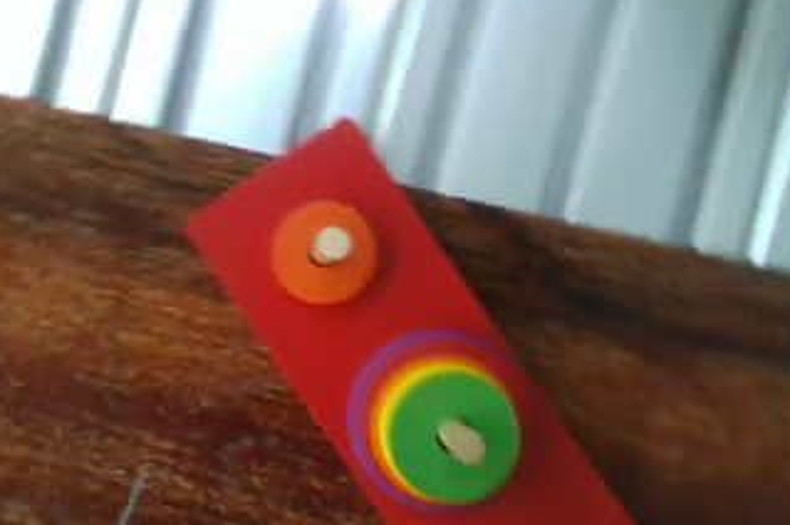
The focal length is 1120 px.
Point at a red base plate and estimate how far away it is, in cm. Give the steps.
Pixel: (551, 523)
Endpoints: (358, 478), (516, 367)
Size in the image = sqrt((516 - 358)^2 + (478 - 367)^2) = 193 px
Real size: about 5.5 cm
Distance from the camera = focal length * real size / size in the image = 1120 * 5.5 / 193 = 31.9 cm
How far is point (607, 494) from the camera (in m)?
0.33
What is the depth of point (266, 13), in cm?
34.3
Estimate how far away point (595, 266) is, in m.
0.34
